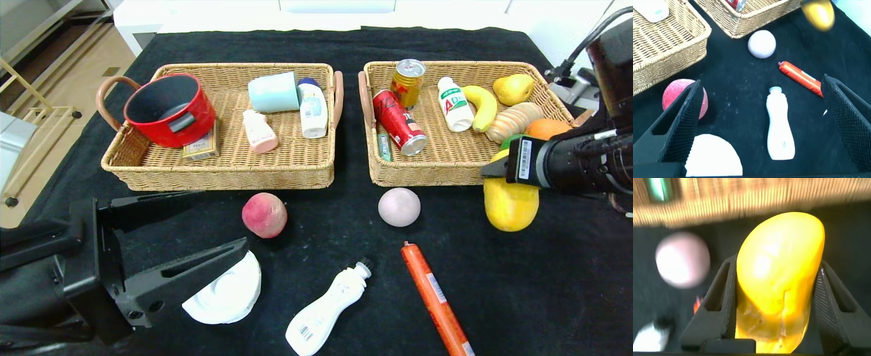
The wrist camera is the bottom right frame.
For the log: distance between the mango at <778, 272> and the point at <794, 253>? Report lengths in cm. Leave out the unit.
1.4
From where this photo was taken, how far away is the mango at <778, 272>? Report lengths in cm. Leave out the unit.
8.7
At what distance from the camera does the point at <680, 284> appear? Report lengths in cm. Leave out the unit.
21.6
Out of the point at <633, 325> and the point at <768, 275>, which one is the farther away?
point at <633, 325>
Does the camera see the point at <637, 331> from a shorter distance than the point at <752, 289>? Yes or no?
No
